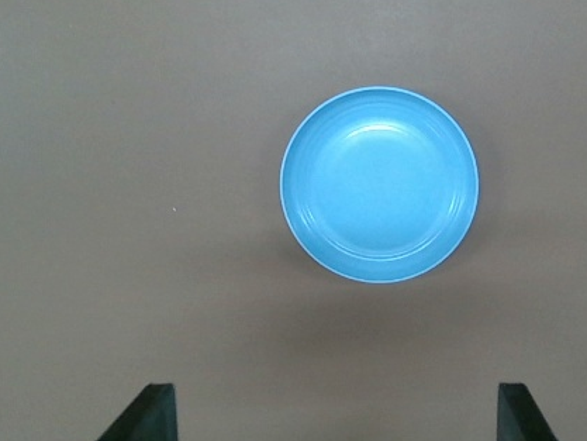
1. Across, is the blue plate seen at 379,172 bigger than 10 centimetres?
Yes.
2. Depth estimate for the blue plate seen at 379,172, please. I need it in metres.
0.555 metres.
